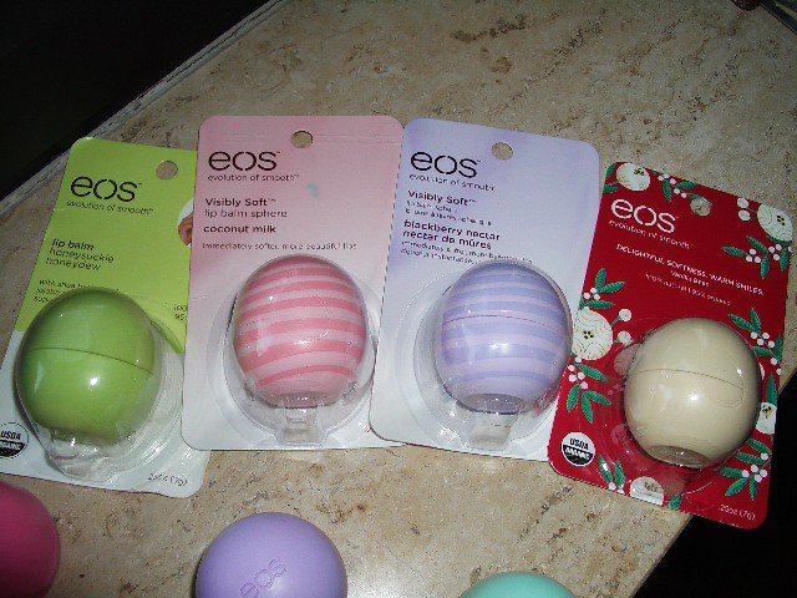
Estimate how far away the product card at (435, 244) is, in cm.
25.8
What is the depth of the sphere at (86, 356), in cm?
23.8
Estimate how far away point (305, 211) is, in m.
0.232
